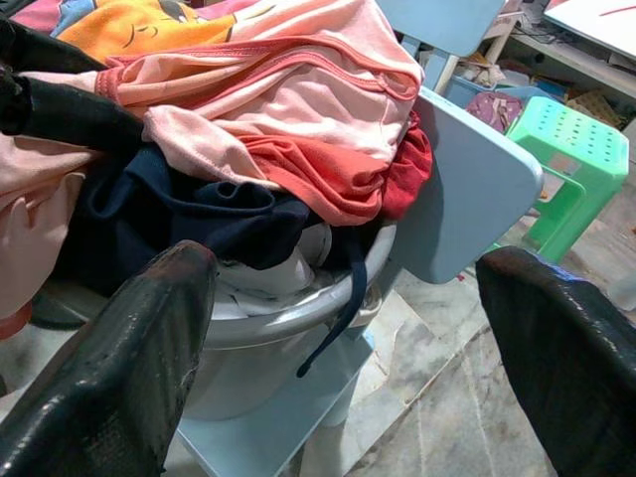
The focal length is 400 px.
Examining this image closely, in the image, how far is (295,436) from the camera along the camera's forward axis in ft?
1.717

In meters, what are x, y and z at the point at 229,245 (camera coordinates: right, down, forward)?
(-0.049, 0.006, 0.222)

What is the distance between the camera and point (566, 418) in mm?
71

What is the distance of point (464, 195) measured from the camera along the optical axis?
0.424 metres

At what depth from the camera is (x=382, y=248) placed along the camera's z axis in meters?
0.342

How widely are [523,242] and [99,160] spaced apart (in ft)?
4.399

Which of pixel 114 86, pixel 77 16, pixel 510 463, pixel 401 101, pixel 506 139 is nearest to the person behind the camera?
pixel 114 86

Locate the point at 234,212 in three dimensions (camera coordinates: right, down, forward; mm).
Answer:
(-46, -13, 223)

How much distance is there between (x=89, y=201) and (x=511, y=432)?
98.1 centimetres

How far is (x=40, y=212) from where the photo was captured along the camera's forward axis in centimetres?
22.3

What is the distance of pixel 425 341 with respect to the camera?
100.1cm

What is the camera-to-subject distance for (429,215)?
1.492ft

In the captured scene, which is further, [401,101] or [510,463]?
[510,463]

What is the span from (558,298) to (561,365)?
12mm

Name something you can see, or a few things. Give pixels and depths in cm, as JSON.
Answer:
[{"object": "dark blue garment", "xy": [179, 214], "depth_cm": 22.4}, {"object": "grey basin", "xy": [268, 328], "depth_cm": 26.0}]

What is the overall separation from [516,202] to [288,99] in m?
0.248

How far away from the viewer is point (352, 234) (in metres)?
0.327
